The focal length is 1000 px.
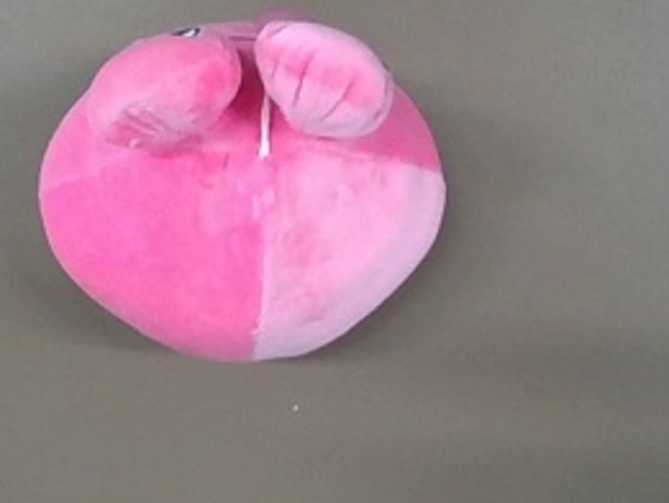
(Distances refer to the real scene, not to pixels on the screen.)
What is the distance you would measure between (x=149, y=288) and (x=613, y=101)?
27.8 centimetres

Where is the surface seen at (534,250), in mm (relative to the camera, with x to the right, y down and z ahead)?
(110, -1, 554)

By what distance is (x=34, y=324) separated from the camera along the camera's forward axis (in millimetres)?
540

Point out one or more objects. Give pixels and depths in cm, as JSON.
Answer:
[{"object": "toy", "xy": [244, 209], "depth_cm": 40.2}]

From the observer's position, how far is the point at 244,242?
0.408 metres

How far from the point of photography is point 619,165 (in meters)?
0.551

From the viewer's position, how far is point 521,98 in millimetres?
542

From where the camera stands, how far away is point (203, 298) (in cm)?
42.3

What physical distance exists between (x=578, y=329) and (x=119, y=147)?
0.285 meters

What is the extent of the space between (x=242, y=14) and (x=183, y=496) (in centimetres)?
26.9

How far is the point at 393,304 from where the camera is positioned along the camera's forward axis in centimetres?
55.2

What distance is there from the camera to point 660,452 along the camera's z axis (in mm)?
575

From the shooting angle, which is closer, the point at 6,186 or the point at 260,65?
the point at 260,65

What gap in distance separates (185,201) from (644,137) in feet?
0.905

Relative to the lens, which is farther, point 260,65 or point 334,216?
point 334,216

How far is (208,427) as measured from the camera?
555 millimetres

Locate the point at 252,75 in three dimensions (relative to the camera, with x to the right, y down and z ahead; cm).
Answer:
(-3.3, -7.0, 39.1)

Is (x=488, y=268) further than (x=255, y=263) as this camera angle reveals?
Yes
